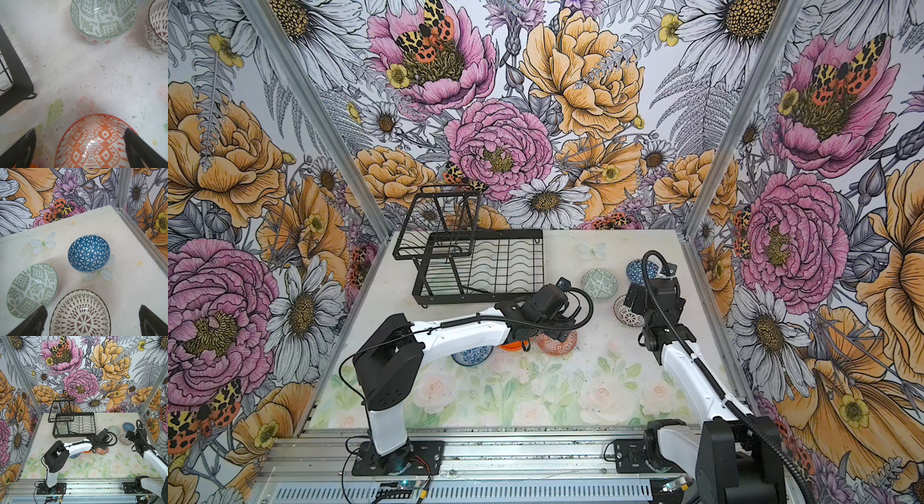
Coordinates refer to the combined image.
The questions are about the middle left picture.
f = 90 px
Query: Could you tell me the side and height adjustment to line the gripper up with the black-white lattice bowl at x=81, y=314? (Unit: centimeters) No need to be exact.
Result: left by 3cm, then down by 13cm
Query: Q: lateral offset of the green-grey bowl at x=31, y=290 from the end effector's fingertips. (Unit: centimeters) No need to be exact.
Result: left by 17cm
Query: With a tolerance of 3.1cm, is the gripper pointed at the dark blue bowl at x=89, y=252?
Result: no
